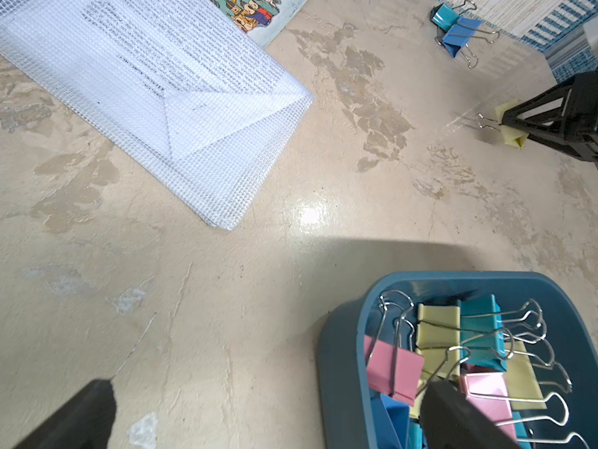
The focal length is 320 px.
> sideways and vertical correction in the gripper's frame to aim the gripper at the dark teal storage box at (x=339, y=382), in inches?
1.6 to the right, 3.5 down
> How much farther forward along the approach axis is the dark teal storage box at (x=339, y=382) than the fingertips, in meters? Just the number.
0.071
